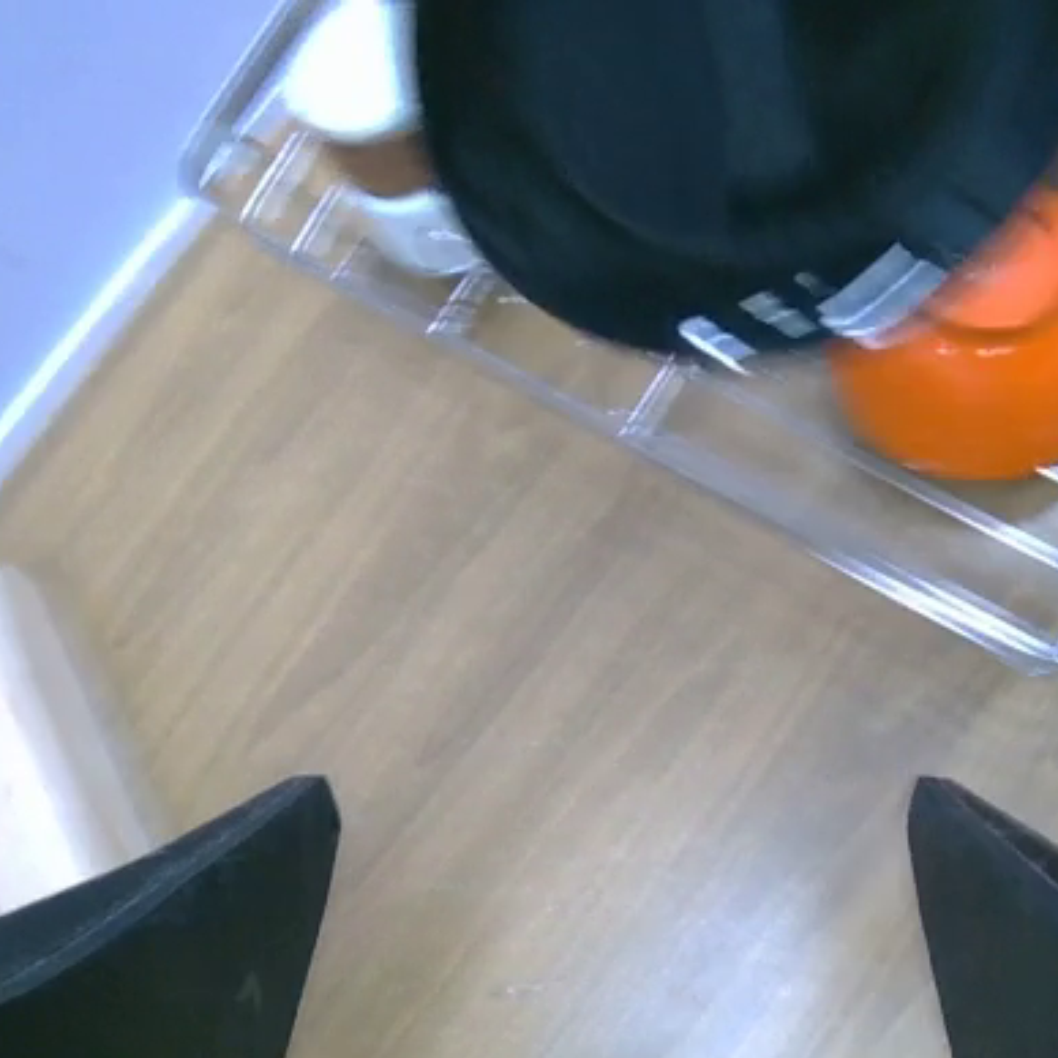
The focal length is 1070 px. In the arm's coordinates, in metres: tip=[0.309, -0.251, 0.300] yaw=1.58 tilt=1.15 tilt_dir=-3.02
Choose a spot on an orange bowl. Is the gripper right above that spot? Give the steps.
Orange bowl: at (999, 383)
Spot straight below the gripper: (824, 897)
Gap right in the image ≈ 0.075 m
Gap up in the image ≈ 0.169 m
Image right, in the arm's axes = (cos(yaw), sin(yaw)) = (cos(1.58), sin(1.58)) = (-0.009, 1.000)
Image up, in the arm's axes = (-sin(yaw), cos(yaw)) = (-1.000, -0.009)
Move = gap right × image right + gap up × image up = 0.075 × (-0.009, 1.000) + 0.169 × (-1.000, -0.009) = (-0.170, 0.073) m
New position = tip + move = (0.309, -0.251) + (-0.170, 0.073) = (0.139, -0.178) m
Length of the move = √((-0.170)² + 0.073²) = 0.185 m
Lined up (within 0.02 m)? 0.185 ≥ 0.02, so no
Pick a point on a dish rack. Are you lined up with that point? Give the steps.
Dish rack: at (1048, 571)
Spot straight below the gripper: (824, 897)
Gap right in the image ≈ 0.092 m
Gap up in the image ≈ 0.123 m
Image right, in the arm's axes = (cos(yaw), sin(yaw)) = (cos(1.58), sin(1.58)) = (-0.009, 1.000)
Image up, in the arm's axes = (-sin(yaw), cos(yaw)) = (-1.000, -0.009)
Move = gap right × image right + gap up × image up = 0.092 × (-0.009, 1.000) + 0.123 × (-1.000, -0.009) = (-0.124, 0.091) m
New position = tip + move = (0.309, -0.251) + (-0.124, 0.091) = (0.185, -0.160) m
Length of the move = √((-0.124)² + 0.091²) = 0.154 m
Lined up (within 0.02 m)? 0.154 ≥ 0.02, so no
